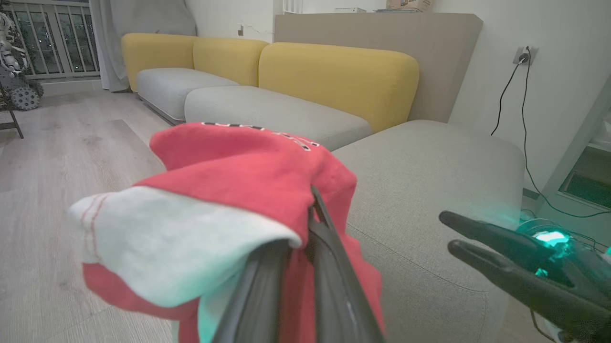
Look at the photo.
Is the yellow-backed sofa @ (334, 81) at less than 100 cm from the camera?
No.
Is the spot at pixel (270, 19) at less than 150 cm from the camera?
No.
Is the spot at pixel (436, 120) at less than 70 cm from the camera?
No.
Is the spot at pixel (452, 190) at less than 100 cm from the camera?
Yes.
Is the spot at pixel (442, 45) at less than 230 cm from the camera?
Yes.
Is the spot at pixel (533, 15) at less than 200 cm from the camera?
Yes.
